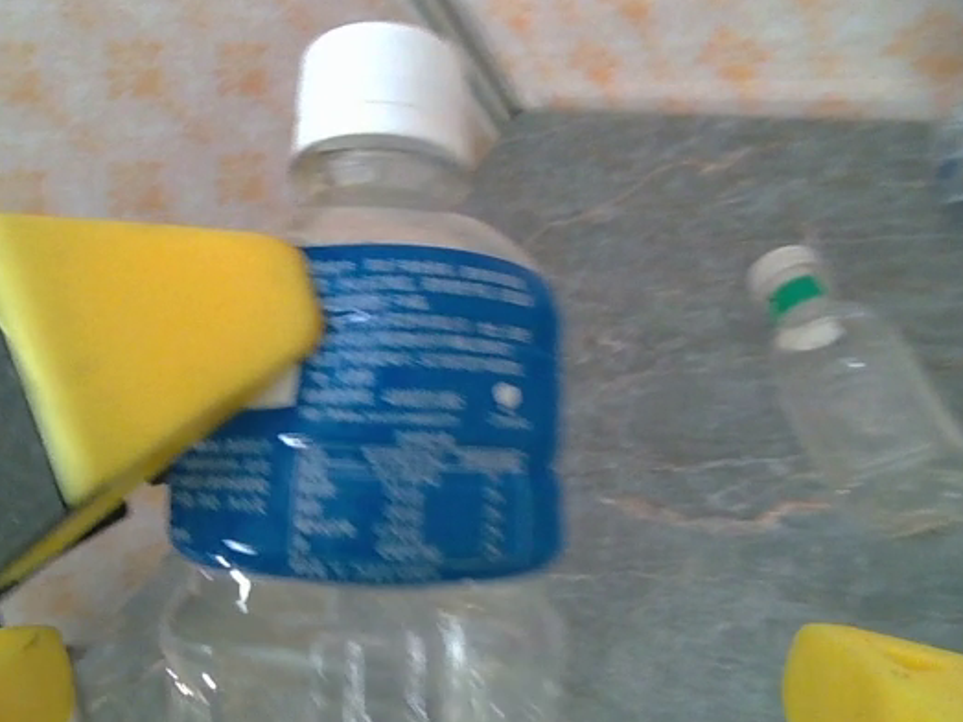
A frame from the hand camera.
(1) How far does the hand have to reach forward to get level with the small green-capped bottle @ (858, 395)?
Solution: 22.6cm
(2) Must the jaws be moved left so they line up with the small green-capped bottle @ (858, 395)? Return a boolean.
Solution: false
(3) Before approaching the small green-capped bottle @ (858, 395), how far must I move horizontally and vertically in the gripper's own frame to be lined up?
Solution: right: 20.0cm; down: 7.4cm
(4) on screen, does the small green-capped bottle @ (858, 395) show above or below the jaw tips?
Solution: above
